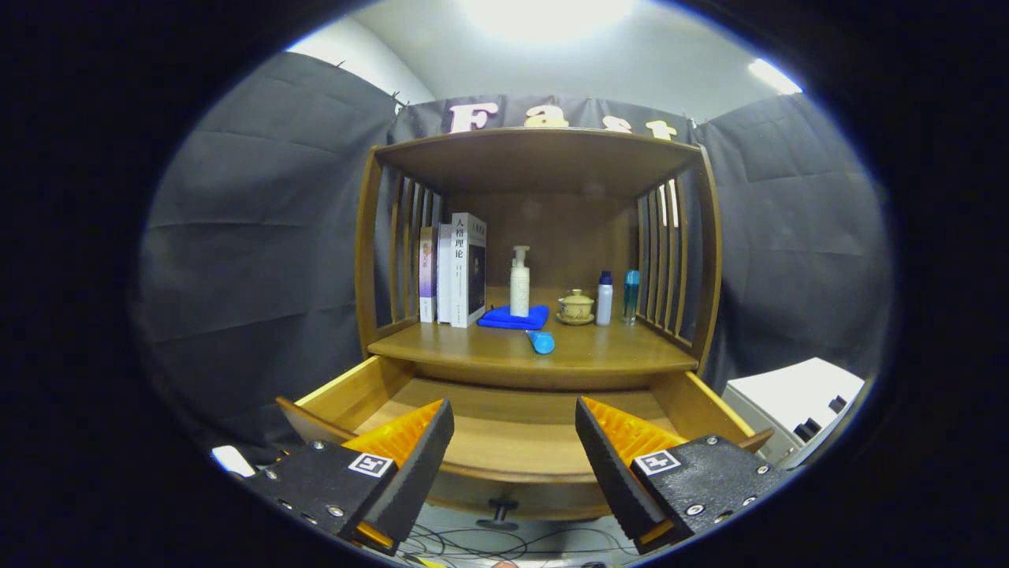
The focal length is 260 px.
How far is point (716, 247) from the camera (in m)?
0.278
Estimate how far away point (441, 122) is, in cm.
101.7
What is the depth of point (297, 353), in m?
0.703
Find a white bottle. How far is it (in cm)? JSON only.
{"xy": [520, 270], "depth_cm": 57.2}
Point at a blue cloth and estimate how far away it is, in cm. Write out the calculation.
Pixel: (495, 318)
Edge pixels: (482, 317), (547, 317)
Apparent size = 547 - 482 = 65 px
Physical size ≈ 14.3 cm
Depth = focal length · physical size / apparent size = 260 · 14.3 / 65 = 57.2 cm
